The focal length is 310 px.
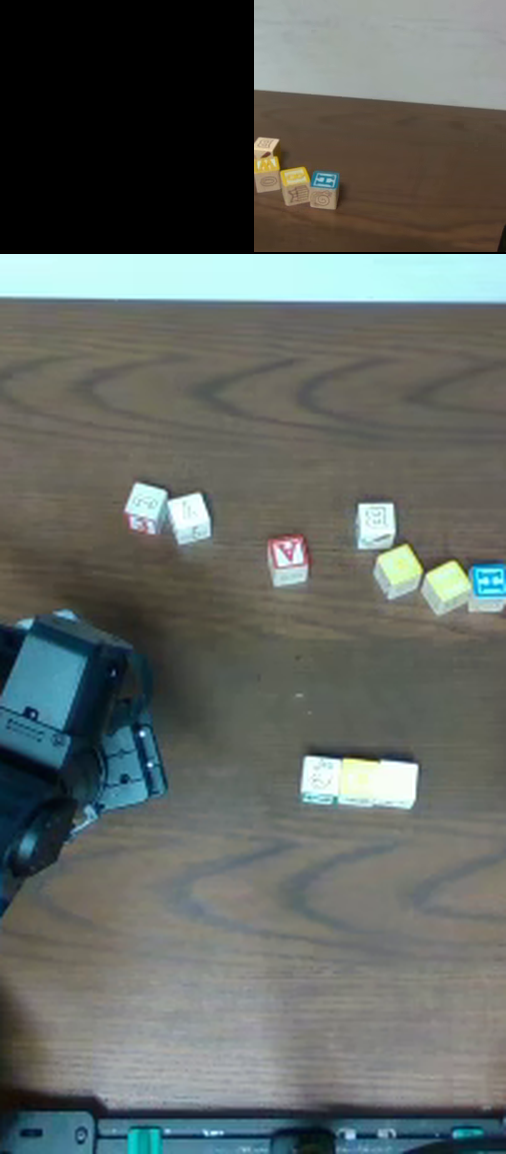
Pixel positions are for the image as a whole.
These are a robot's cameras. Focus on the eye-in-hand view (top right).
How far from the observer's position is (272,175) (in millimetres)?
345

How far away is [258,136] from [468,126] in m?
0.343

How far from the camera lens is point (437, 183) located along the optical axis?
396 mm

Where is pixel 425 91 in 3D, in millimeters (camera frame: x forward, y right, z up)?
(597, 82, 64)

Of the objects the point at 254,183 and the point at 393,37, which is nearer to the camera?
the point at 254,183

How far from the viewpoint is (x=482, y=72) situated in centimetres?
57.6

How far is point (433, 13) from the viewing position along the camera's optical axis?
536 millimetres

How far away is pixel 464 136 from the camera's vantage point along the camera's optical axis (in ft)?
1.660

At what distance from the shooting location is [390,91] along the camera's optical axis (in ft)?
1.971

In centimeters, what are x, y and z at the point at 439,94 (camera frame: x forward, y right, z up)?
(60.0, 10.9, 5.7)

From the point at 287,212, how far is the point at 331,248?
0.069 meters

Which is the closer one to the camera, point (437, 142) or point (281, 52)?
point (437, 142)

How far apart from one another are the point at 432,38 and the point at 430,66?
1.90 inches

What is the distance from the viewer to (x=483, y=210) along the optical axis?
0.362 metres

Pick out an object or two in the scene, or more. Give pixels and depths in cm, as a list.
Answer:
- pale wall (342, 26): 55.1 cm

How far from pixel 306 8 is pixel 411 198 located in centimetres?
37.7

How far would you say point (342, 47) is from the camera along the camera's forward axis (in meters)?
0.568

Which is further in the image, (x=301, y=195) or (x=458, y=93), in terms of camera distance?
(x=458, y=93)
